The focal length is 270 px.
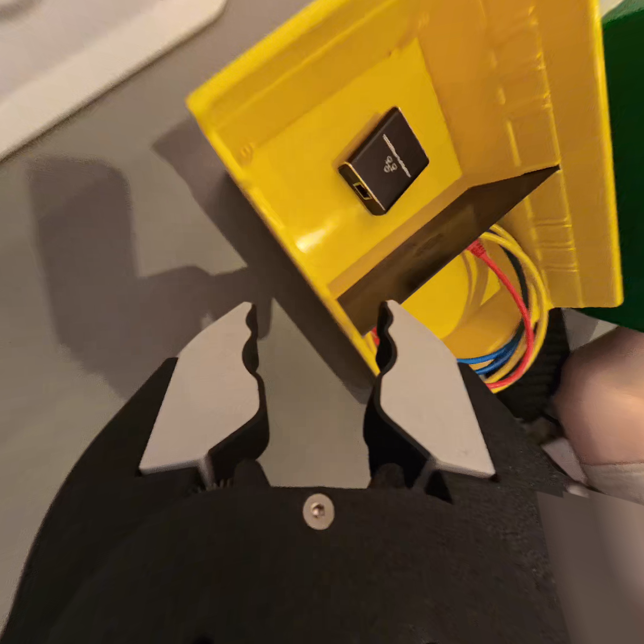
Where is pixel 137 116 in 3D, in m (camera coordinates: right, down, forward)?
(-0.117, -0.130, 0.172)

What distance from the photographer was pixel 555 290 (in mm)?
268

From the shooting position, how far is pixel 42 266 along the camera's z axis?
0.176 metres

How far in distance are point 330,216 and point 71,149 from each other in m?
0.174

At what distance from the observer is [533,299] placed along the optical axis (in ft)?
0.856

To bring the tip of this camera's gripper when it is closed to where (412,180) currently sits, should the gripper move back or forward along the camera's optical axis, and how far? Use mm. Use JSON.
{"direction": "forward", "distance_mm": 78}

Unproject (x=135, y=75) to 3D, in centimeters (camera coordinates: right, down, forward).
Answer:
(-11.5, -15.2, 16.6)

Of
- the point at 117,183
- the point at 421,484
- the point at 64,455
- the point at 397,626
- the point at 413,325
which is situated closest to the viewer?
the point at 397,626

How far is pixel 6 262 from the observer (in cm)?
17.0

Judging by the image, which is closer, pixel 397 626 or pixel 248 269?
pixel 397 626

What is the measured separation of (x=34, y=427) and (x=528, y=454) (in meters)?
0.301

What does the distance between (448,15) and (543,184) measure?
139mm

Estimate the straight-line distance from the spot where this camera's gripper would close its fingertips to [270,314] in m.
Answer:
0.105

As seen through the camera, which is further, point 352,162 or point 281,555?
point 352,162

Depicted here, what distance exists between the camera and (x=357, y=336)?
0.510 ft

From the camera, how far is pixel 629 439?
335 millimetres

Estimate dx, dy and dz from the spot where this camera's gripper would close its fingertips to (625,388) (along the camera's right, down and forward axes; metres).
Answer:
(0.377, 0.091, 0.191)

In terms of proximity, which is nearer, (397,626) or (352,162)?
(397,626)

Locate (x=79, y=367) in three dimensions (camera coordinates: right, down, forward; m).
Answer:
(-0.180, 0.034, 0.200)

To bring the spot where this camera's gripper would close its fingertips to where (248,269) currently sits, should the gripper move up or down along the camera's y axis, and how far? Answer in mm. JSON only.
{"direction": "up", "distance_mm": 34}

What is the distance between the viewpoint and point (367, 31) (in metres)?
0.149

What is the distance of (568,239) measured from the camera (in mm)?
225

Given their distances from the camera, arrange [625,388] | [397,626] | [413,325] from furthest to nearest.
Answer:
[625,388] > [413,325] > [397,626]

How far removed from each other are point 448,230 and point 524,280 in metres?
0.115

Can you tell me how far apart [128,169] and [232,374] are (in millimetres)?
180

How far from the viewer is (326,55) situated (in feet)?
0.460

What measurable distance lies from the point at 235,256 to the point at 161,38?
0.133 m
